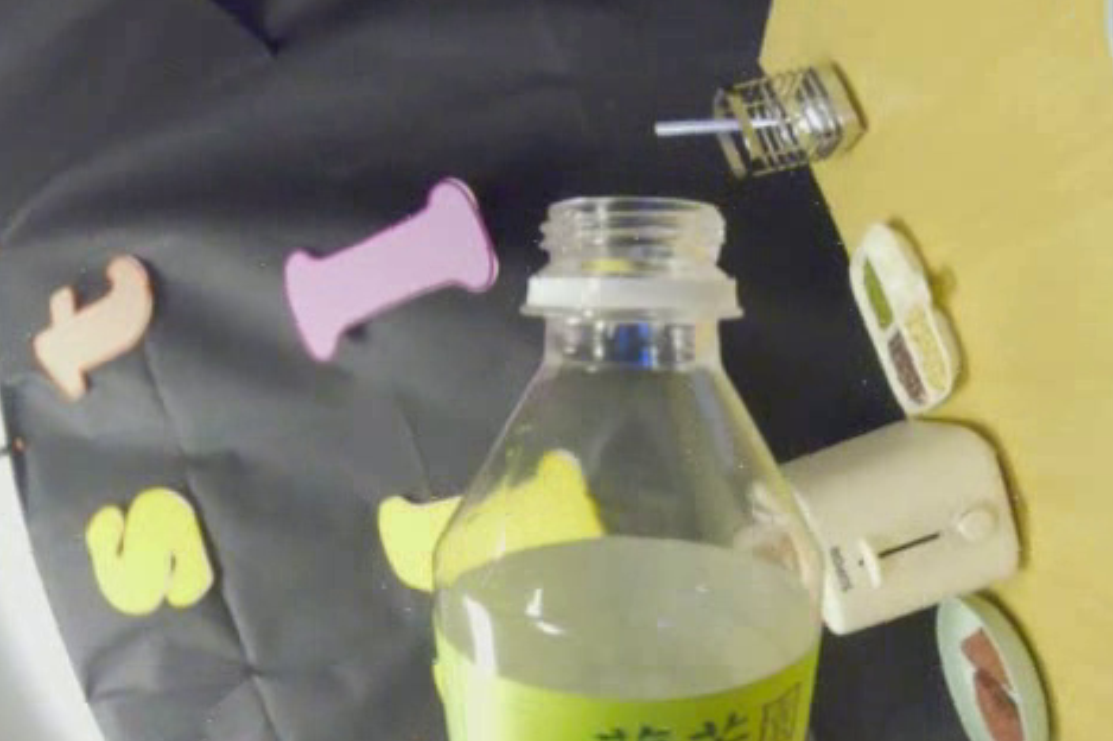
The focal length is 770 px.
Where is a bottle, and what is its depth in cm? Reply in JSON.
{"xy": [630, 566], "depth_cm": 10.5}
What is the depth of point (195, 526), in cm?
96.1
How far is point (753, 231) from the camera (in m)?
0.77
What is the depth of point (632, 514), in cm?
10.7
